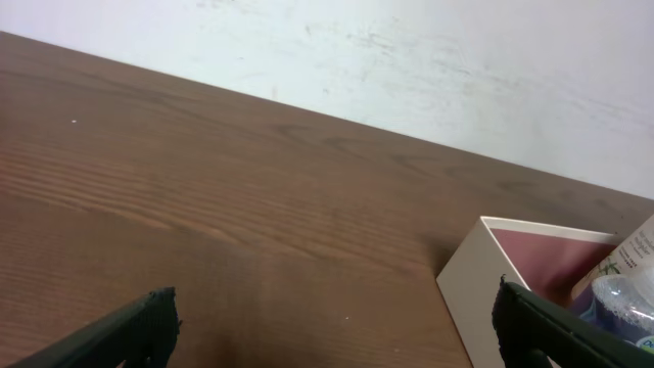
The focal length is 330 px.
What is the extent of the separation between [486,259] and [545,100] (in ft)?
1.482

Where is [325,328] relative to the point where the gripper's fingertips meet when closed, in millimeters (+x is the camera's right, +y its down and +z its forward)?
(-2, 83, 173)

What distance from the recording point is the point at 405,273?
34.3cm

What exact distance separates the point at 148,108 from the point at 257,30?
207mm

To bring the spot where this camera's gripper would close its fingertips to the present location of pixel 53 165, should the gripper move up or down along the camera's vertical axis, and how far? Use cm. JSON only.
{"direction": "up", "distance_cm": 5.4}

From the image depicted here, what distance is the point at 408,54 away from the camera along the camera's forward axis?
1.792 feet

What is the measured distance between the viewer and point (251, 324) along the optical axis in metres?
0.255

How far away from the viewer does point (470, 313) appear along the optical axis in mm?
290

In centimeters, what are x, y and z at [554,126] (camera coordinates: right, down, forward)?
(42.1, -11.0, 61.5)

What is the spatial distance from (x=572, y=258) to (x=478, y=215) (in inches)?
5.39

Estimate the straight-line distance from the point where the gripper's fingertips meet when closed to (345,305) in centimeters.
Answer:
21.0

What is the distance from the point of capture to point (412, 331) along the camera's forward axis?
0.944 ft

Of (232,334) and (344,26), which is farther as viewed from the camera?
(344,26)

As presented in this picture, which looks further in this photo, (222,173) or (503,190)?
(503,190)

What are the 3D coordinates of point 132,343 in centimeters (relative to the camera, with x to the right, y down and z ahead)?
(-4.7, 3.8, 7.8)

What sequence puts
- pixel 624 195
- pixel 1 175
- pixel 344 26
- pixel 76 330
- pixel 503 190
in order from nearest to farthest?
pixel 76 330 → pixel 1 175 → pixel 344 26 → pixel 503 190 → pixel 624 195

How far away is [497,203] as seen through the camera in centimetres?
51.2

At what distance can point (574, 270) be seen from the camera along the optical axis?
1.180 ft

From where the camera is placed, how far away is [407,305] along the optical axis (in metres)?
0.310

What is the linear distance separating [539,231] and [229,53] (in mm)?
509

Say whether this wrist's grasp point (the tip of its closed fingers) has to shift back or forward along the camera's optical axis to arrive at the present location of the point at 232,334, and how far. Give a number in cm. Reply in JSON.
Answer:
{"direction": "forward", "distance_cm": 15.0}

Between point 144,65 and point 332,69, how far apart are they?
322 millimetres

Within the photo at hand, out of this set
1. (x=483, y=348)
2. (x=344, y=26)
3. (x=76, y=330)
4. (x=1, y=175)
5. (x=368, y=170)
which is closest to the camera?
(x=76, y=330)

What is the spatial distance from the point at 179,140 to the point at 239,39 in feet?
0.708

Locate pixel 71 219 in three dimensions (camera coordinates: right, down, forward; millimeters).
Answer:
(-227, 30, 288)

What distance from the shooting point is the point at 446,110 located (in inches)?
23.69

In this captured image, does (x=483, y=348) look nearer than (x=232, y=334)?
No
